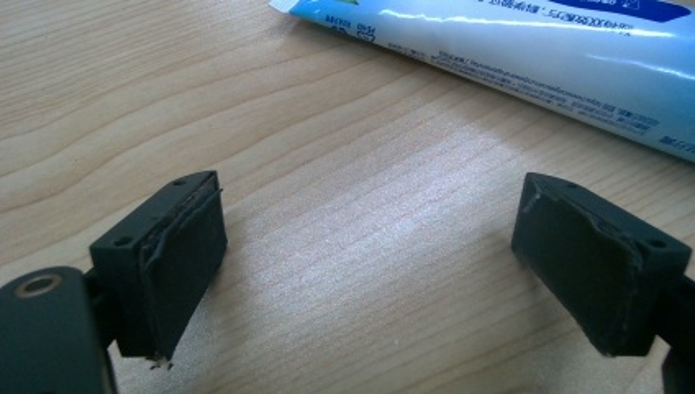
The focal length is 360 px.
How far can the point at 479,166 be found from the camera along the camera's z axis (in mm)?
116

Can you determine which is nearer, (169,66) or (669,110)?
(669,110)

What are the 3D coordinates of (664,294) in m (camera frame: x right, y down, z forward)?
(0.055, 0.017, 0.061)

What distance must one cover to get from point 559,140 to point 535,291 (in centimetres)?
5.4

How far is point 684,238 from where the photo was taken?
4.22 inches

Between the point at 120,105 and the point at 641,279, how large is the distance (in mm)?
150

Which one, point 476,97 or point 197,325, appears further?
point 476,97

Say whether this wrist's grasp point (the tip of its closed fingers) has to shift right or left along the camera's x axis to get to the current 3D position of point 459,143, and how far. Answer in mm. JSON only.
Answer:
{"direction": "right", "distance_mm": 28}

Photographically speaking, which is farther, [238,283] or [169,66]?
[169,66]

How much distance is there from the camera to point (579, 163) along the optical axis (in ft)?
0.384

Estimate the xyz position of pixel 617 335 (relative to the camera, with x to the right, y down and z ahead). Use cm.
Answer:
(5.0, 2.6, 6.5)

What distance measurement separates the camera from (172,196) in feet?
0.252

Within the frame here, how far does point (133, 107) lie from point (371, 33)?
8.6 cm

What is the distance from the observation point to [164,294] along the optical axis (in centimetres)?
6.6

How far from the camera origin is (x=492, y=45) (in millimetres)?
109

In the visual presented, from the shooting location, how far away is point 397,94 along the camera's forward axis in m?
0.126

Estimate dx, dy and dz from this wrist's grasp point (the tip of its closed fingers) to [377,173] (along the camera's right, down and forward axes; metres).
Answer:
(0.000, -0.010, 0.002)

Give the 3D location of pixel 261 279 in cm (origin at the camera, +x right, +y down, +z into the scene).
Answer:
(-2.4, 2.3, 9.9)

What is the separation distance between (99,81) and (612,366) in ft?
0.599

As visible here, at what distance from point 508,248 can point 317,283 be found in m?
0.057

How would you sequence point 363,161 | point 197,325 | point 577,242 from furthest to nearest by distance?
point 363,161 > point 197,325 > point 577,242

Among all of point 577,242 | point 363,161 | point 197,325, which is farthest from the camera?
point 363,161

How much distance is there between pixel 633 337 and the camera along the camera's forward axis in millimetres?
65

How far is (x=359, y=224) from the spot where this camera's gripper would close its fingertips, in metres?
0.010

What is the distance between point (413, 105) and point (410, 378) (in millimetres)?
86

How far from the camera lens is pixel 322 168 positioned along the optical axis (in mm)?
114

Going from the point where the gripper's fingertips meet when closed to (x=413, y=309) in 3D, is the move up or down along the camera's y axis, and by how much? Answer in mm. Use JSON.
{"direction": "down", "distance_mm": 29}
